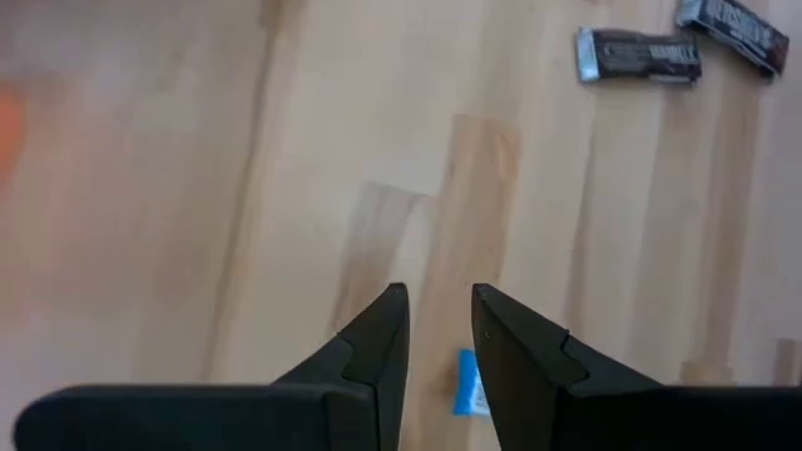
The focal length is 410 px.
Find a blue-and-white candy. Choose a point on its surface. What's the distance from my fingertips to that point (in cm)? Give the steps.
Where the fingertips would meet: at (442, 300), depth: about 11.0 cm
Blue-and-white candy: at (470, 385), depth: about 21.3 cm
Forward = object depth - fingertip depth = 21.3 - 11.0 = 10.3 cm
Right of the fingertips: about 2.5 cm
Down from the fingertips: about 6.3 cm
Straight-line distance = sqrt(forward^2 + right^2 + down^2) = sqrt(10.3^2 + 2.5^2 + 6.3^2) = 12.3 cm
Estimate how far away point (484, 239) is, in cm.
22.5
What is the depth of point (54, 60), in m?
0.182
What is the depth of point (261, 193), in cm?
20.0
